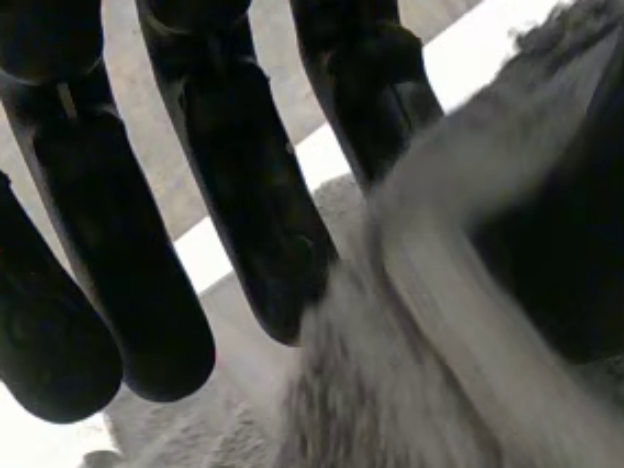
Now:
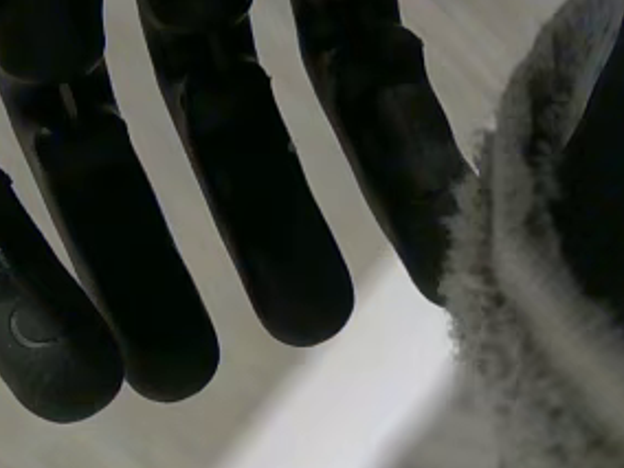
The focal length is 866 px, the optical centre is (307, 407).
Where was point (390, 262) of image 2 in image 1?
hidden
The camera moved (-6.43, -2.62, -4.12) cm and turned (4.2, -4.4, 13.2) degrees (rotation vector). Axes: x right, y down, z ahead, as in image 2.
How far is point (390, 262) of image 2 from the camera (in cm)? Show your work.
Same point in image 1: hidden, so can't triangulate
Depth by eye: about 68.2 cm
